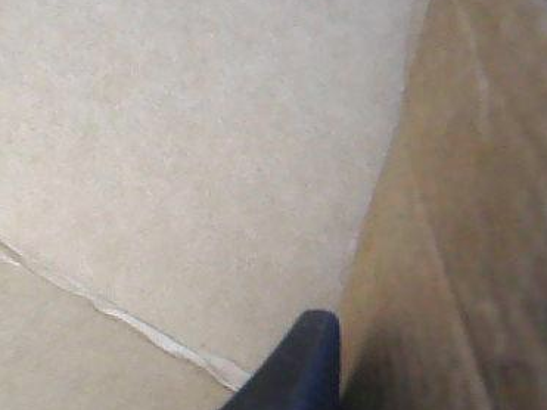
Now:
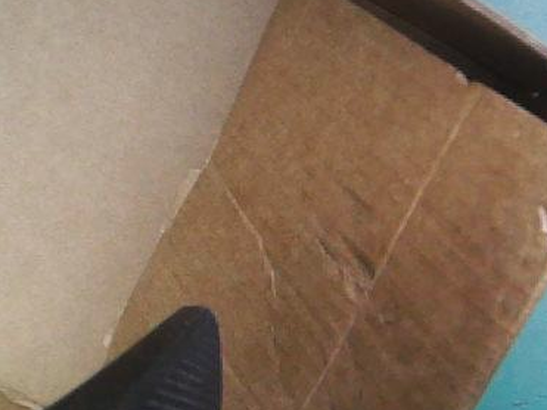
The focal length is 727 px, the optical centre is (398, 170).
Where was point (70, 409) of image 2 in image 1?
on the gripper
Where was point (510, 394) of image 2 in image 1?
out of view
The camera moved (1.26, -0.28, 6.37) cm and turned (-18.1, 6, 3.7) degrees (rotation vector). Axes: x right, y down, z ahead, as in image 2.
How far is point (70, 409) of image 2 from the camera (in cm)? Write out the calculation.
In image 1: it moves with the camera, so can't triangulate
Depth ≈ 8.6 cm
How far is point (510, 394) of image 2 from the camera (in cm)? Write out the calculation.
In image 1: out of view, so can't triangulate
Depth ≈ 24.0 cm
